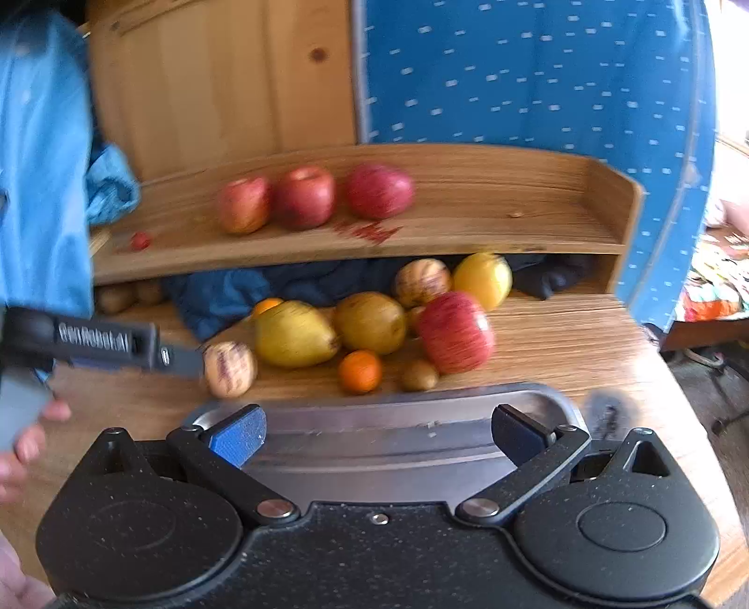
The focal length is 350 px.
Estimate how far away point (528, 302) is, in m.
0.345
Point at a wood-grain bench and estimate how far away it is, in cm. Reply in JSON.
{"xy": [561, 337], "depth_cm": 30.2}
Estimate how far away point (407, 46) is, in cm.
27.5
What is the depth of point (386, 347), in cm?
27.4
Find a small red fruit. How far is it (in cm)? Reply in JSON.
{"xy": [140, 240], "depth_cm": 34.2}
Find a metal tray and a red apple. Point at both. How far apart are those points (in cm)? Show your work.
Metal tray: pixel (398, 449), depth ≈ 22.9 cm
Red apple: pixel (454, 330), depth ≈ 24.0 cm
Difference across the image ≈ 9.0 cm
Depth difference = 24.0 - 22.9 = 1.1 cm
Straight-line distance = sqrt(difference across the image^2 + depth difference^2) = sqrt(9.0^2 + 1.1^2) = 9.1 cm
